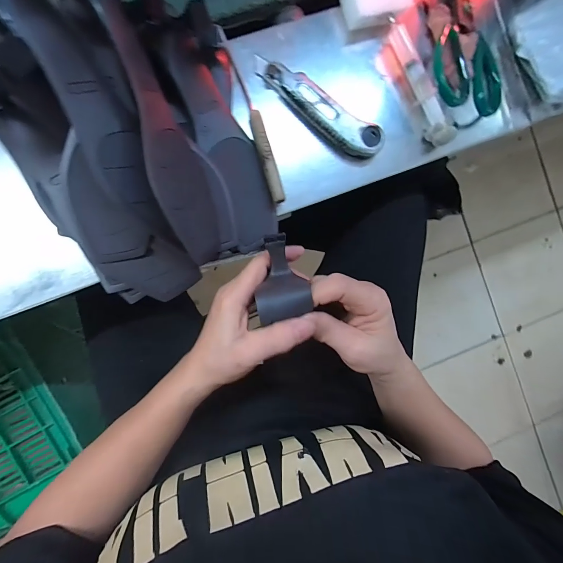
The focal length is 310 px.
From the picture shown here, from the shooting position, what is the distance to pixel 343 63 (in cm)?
36.6

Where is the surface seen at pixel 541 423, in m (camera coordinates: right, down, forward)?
(1.100, 0.600, 1.306)

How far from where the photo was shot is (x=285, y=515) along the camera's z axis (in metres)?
0.20

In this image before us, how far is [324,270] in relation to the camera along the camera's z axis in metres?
0.52

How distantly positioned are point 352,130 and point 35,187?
321mm

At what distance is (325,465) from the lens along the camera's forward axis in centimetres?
22.2

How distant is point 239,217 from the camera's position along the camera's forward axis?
13.03 inches

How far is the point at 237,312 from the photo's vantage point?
10.29 inches

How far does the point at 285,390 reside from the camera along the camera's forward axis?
0.35 m

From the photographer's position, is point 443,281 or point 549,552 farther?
point 443,281

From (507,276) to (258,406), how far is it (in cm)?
151.6

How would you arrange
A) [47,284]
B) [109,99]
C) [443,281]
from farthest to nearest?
[443,281], [47,284], [109,99]

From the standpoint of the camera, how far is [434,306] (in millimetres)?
1326

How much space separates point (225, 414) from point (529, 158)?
165.3 cm

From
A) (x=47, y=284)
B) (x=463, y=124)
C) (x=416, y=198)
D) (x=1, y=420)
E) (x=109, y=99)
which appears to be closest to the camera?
(x=109, y=99)

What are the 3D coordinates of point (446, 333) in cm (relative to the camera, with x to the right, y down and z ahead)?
(69.5, 21.8, 129.4)

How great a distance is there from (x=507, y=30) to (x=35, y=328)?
0.87 meters

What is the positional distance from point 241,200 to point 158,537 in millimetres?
286

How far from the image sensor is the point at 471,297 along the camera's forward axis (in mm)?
1262

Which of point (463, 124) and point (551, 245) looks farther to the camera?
point (551, 245)

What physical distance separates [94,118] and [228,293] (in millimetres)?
171

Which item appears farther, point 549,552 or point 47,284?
point 47,284

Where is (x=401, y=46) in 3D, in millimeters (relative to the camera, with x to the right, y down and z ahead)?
(134, -262, 344)
